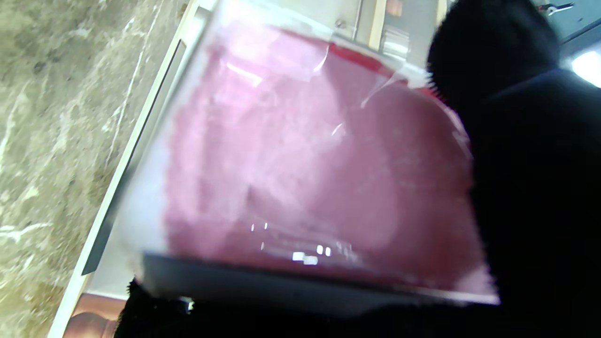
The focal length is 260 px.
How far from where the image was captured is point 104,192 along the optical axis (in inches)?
15.70

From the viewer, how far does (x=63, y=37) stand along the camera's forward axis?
0.739 ft

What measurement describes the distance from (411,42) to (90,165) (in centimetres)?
71.8

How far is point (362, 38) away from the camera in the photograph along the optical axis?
0.62 m

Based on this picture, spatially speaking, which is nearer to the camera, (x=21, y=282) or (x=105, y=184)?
(x=21, y=282)

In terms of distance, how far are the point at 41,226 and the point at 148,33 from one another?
0.28 metres

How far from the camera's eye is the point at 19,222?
0.24 metres

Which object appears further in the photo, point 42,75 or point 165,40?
point 165,40

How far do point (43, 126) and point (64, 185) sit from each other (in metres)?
0.09

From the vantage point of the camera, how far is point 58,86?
23.9cm

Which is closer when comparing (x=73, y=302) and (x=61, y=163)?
(x=61, y=163)

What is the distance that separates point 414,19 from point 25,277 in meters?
0.89

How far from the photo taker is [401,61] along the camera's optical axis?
61.9cm

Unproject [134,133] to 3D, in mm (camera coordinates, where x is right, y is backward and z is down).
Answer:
(-273, -444, -60)

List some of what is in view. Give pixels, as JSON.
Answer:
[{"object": "seasoning bottle", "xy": [301, 178]}]

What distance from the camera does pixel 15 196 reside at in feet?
0.74

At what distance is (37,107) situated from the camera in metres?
0.22

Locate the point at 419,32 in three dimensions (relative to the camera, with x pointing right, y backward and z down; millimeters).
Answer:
(331, -662, -351)
